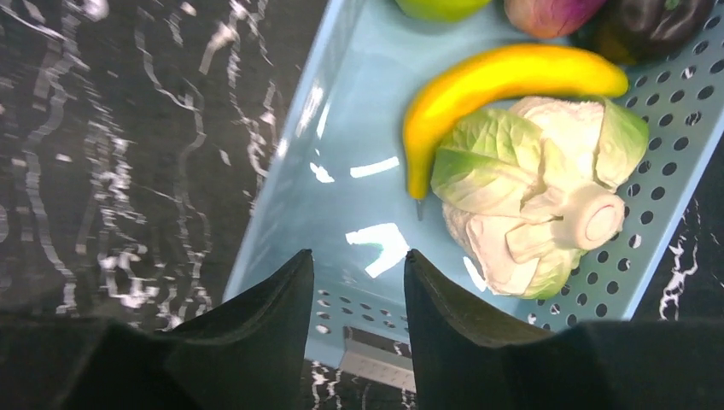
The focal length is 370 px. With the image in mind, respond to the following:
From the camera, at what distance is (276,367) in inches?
3.35

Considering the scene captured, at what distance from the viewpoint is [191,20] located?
9.19 inches

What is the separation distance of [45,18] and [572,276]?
368mm

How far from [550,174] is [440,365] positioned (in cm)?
14.1

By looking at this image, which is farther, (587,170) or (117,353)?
(587,170)

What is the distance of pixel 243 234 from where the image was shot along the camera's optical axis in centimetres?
25.7

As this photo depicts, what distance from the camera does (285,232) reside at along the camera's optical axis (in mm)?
258

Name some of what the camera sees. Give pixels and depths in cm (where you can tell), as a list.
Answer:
- cabbage (529, 196): 18.9 cm
- green fruit (440, 7)
- light-blue basket (341, 137): 25.1 cm

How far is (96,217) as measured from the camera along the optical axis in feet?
0.805

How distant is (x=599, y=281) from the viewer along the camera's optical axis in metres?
0.222

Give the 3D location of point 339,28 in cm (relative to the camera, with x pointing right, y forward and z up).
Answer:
(-1.3, 19.9, 9.7)

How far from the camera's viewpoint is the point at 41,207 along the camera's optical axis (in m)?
0.241

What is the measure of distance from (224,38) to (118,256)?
16.3cm

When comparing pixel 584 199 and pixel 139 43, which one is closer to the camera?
pixel 584 199

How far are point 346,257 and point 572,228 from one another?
5.67 inches

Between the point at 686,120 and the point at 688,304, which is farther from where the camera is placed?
the point at 688,304

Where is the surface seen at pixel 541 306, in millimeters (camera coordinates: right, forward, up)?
(126, 258, -68)

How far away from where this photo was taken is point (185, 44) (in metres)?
0.235
